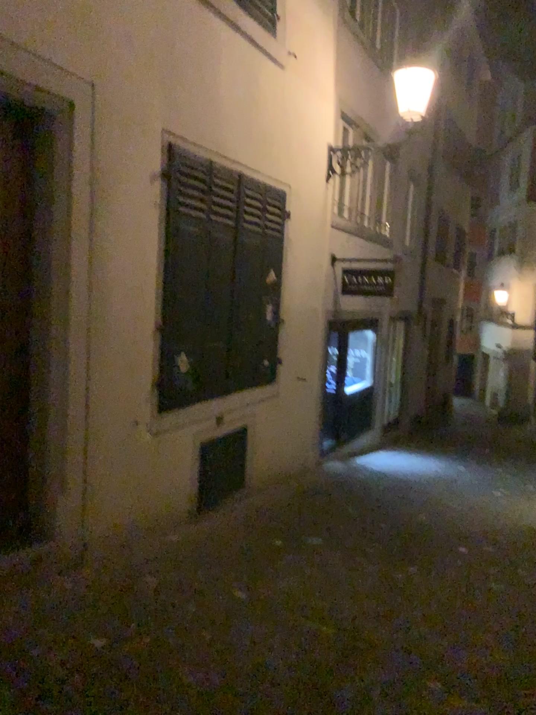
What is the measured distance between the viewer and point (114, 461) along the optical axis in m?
4.16

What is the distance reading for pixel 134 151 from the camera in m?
4.02

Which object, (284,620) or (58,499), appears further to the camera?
(58,499)

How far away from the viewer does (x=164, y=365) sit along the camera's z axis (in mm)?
4637

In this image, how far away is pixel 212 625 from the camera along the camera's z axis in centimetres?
317

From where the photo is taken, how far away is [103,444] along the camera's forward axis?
4043 millimetres

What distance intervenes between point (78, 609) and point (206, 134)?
11.6 ft

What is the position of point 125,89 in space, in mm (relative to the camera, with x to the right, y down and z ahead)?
(-921, -1696, 3867)

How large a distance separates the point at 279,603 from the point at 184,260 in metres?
2.62

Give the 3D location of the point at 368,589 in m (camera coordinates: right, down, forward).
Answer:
(0.67, 1.59, 3.94)

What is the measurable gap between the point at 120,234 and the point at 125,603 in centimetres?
230

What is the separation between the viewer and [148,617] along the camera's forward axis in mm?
3260

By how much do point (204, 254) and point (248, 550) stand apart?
232 centimetres

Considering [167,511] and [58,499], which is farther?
[167,511]

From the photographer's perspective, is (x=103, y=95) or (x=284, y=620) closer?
(x=284, y=620)

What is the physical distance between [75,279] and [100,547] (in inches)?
68.2

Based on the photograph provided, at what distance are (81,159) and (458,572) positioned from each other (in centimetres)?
370

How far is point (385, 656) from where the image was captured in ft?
10.3

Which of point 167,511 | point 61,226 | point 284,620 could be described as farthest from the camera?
point 167,511

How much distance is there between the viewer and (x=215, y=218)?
4895 mm

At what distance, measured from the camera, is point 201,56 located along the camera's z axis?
15.1 ft

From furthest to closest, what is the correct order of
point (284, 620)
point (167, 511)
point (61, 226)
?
1. point (167, 511)
2. point (61, 226)
3. point (284, 620)

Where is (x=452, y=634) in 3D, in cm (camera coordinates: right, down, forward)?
(104, 159, 332)
